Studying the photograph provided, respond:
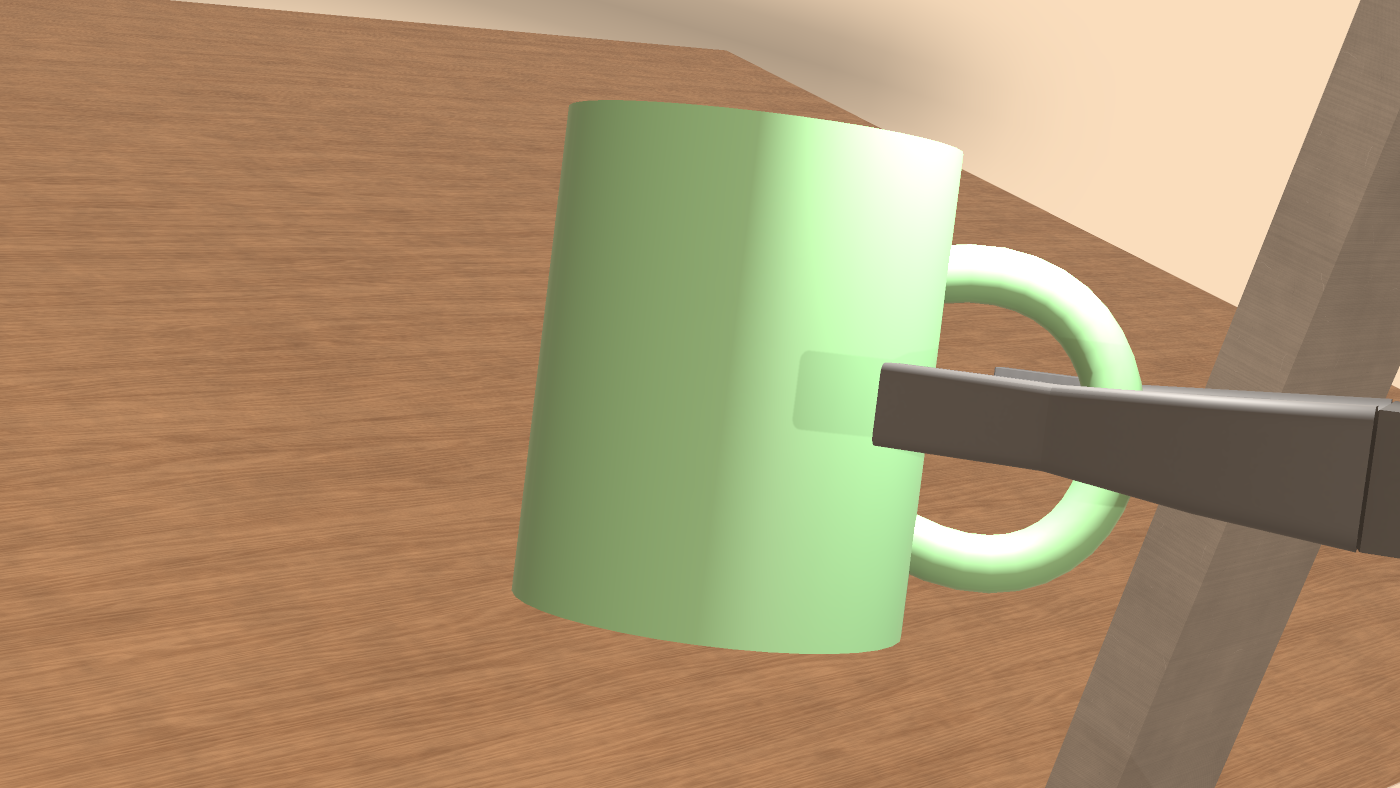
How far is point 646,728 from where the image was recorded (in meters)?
2.197

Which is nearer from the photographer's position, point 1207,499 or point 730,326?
point 1207,499

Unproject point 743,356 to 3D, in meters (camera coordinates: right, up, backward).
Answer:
(0.007, 0.006, -0.296)

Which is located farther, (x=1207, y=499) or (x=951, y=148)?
(x=951, y=148)

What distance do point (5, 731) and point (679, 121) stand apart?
1753 mm

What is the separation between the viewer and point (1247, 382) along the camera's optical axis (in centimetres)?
119.6

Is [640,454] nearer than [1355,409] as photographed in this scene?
No

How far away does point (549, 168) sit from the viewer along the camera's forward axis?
4222mm

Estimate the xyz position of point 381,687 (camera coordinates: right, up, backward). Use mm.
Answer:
(-354, -326, -2125)

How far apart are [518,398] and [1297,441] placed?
2.771m

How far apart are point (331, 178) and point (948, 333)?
50.21 inches

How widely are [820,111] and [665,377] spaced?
5320 mm

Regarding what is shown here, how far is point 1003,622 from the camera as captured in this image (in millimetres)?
2716

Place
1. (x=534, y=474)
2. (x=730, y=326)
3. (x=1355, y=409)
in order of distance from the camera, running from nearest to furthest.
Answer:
(x=1355, y=409) → (x=730, y=326) → (x=534, y=474)

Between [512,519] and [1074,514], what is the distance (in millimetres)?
2297

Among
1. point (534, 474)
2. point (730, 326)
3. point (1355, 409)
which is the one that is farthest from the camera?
point (534, 474)

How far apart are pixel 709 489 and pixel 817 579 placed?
0.075 ft

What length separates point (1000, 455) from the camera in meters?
0.268

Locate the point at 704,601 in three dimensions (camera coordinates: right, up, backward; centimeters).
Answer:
(0.1, -3.2, -29.8)

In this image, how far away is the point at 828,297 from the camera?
0.298 metres

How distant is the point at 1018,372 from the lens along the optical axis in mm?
347

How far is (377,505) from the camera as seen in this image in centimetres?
252.3

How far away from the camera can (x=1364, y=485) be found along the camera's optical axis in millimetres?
232
